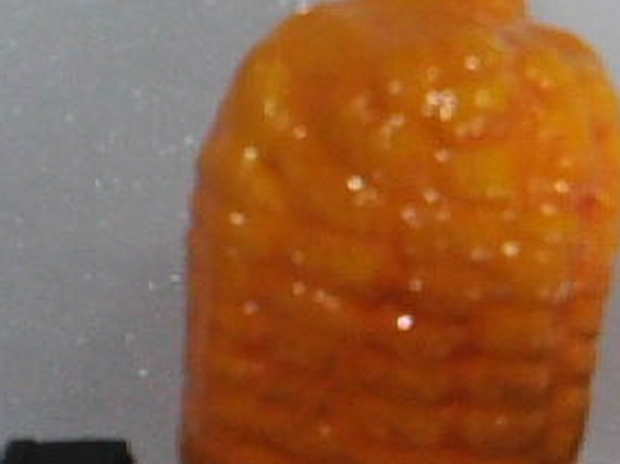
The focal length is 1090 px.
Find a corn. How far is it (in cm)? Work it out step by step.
Location: (412, 200)
Endpoints: (188, 360), (590, 373)
Size in the image = sqrt((590 - 188)**2 + (373 - 360)**2) = 402 px
Physical size ~ 3.9 cm
Distance from the camera = focal length * physical size / size in the image = 1090 * 3.9 / 402 = 10.6 cm
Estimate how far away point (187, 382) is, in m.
0.109
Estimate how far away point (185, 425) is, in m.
0.109
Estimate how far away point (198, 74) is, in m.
0.143
